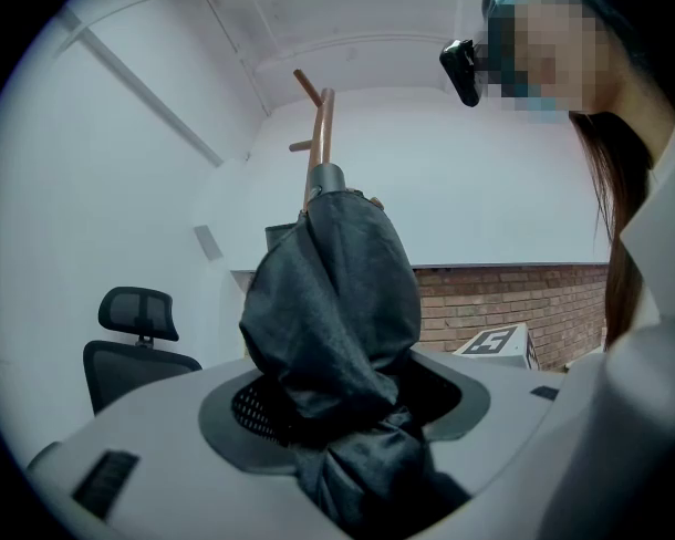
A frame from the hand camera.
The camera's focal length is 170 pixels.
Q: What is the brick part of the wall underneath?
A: The brick part is below a plain white section of the wall.
Q: What depth does the camera see the spot at pixel (217, 262) at? Tell me briefly.
A: 88.4 cm or so.
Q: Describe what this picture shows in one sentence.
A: A wide-angle view of a white room shows dark fabric bunched in front of a wooden stand with pegs, with a black mesh office chair on the left and a long-haired person with a blurred face on the right.
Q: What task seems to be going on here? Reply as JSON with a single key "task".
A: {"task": "handling a dark cloth item at a wooden stand with pegs"}
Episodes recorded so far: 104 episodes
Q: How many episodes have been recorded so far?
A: 104 episodes have been recorded so far.
